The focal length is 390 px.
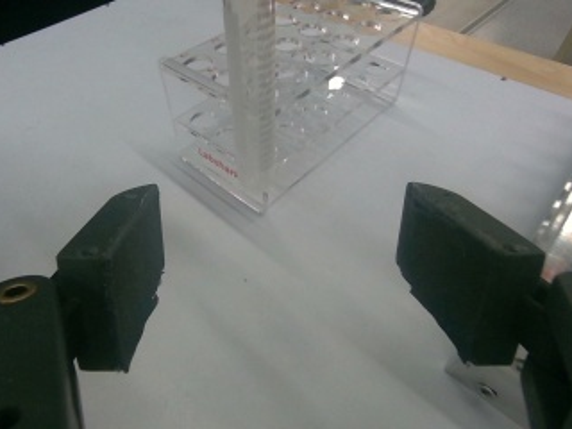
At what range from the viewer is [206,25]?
1.306 ft

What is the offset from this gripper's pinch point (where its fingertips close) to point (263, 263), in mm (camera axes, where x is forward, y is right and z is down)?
(102, -12, 21)

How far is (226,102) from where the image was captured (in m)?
0.199

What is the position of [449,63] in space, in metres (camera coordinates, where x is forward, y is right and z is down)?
(0.354, 0.143, -0.133)

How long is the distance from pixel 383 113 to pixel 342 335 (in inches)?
7.24

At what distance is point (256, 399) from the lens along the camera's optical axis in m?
0.169

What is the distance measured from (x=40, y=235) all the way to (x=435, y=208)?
0.223 metres

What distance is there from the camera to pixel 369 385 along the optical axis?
176 mm

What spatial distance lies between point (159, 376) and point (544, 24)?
2.442 m

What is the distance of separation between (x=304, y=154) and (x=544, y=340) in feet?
0.662

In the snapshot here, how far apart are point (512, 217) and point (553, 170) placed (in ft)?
0.190

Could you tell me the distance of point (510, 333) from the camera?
7.7cm

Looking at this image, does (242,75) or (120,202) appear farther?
(242,75)

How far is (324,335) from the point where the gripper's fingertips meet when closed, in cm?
9.4

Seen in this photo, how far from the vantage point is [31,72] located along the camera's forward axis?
0.335 meters

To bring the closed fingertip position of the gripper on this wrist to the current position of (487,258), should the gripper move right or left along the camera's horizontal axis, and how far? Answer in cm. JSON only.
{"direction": "right", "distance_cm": 3.8}

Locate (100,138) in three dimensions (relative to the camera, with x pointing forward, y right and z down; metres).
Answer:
(0.278, -0.138, -0.057)

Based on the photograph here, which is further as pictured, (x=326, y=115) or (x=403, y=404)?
(x=326, y=115)

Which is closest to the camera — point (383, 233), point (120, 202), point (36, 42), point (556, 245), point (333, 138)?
point (120, 202)

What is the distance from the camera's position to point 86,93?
0.315 meters

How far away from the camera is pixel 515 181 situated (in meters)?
0.262

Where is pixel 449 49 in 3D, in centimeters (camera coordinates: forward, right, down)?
(41.7, 16.9, -17.2)

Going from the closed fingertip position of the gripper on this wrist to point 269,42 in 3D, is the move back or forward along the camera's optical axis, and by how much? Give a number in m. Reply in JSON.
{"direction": "forward", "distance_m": 0.055}

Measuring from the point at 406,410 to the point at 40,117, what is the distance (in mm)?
319

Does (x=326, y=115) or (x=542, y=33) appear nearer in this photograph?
(x=326, y=115)

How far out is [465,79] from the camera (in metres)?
0.338

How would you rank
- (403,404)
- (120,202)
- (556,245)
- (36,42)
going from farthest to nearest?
(36,42)
(403,404)
(556,245)
(120,202)
